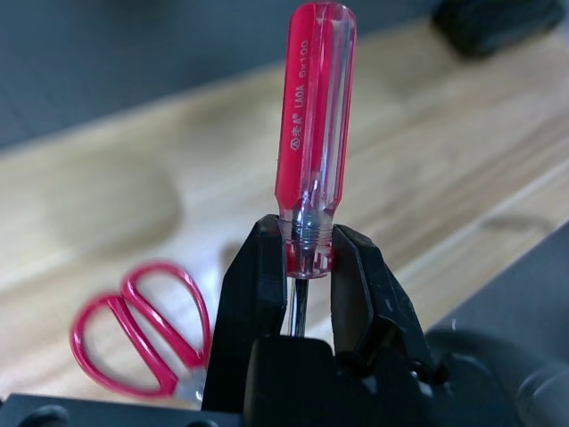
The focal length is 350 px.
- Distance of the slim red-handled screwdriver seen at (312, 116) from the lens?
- 12 centimetres
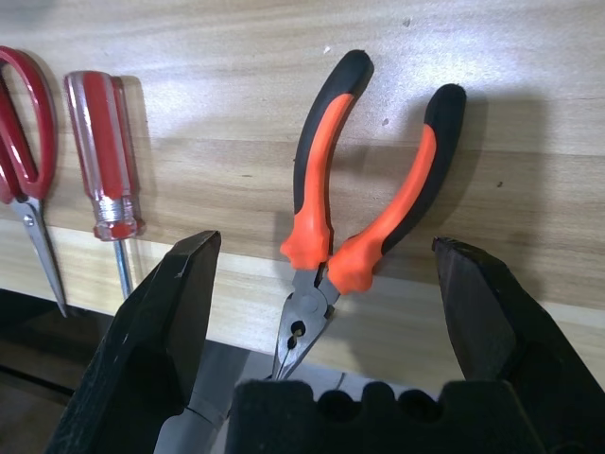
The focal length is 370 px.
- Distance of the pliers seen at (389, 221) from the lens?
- 15 centimetres
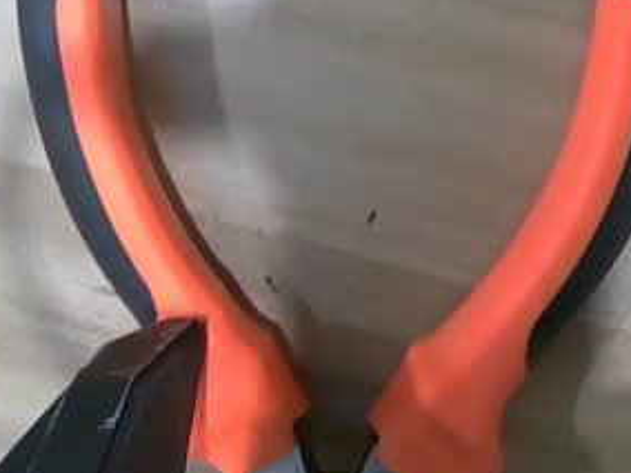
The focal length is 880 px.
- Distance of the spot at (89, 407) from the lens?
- 10 centimetres
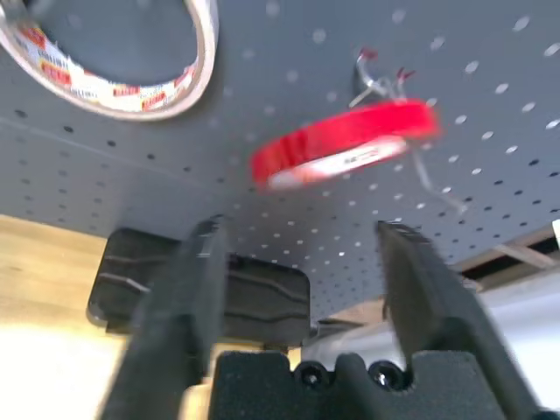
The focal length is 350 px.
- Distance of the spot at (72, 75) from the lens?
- 16 centimetres
